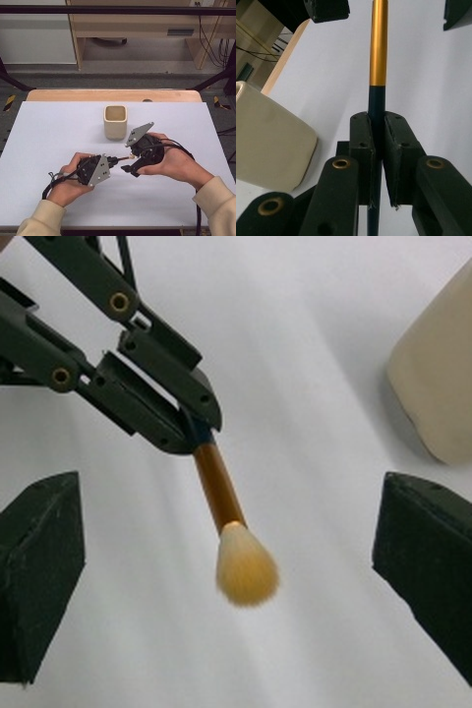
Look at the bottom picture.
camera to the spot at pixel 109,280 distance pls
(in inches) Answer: 4.7 in
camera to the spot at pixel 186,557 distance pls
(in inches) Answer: 8.4 in
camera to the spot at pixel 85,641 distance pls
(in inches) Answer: 7.6 in
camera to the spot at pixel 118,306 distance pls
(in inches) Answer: 4.9 in
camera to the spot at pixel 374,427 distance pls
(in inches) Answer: 10.0 in
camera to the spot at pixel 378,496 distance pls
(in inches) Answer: 9.5 in
